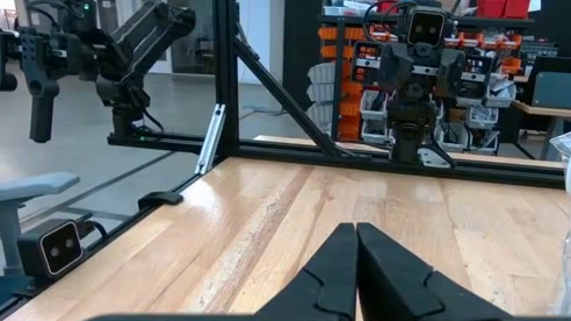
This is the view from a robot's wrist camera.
> Is it pixel (432, 176) or pixel (135, 308) that's farther from the camera?
(1) pixel (432, 176)
(2) pixel (135, 308)
(1) pixel (432, 176)
> Estimate, in the real 3D scene, the distance from pixel (121, 234) to pixel (432, 176).
(1) 532 mm
(2) 245 mm
(1) 532 mm
> Which is farther away in this picture, pixel (346, 9) or pixel (456, 92)?
(1) pixel (456, 92)
(2) pixel (346, 9)
(2) pixel (346, 9)
> Depth ordering question: pixel (341, 72) in front of pixel (121, 234) relative to the camera?
(1) Yes
(2) No
(2) No
